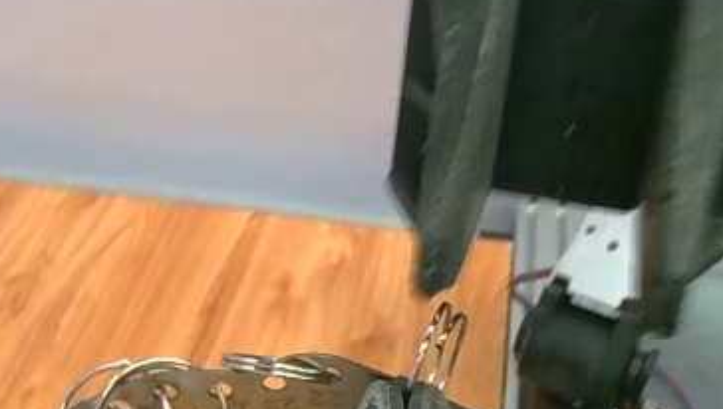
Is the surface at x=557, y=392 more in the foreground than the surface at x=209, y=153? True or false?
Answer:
true
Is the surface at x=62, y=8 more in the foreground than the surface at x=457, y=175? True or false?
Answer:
false
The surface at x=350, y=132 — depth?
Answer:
Depth: 87.6 cm.
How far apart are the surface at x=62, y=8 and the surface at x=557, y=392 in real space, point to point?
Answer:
roughly 59.8 cm
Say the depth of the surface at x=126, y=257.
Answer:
Its depth is about 80.8 cm.
